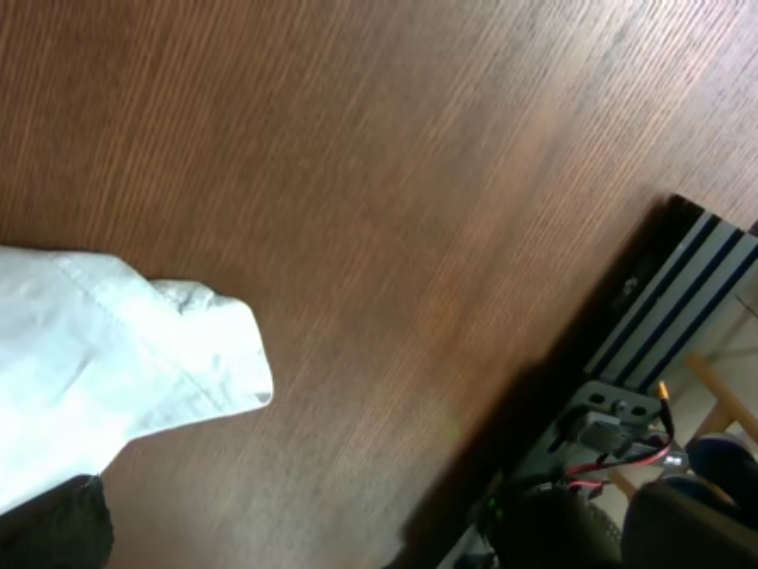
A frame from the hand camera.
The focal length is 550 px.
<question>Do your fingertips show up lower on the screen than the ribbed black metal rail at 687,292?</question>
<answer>yes</answer>
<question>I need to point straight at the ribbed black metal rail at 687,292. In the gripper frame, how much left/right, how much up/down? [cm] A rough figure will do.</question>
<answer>17 cm to the right / 4 cm down</answer>
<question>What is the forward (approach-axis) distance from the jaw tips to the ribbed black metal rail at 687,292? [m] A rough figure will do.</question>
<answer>0.20 m</answer>
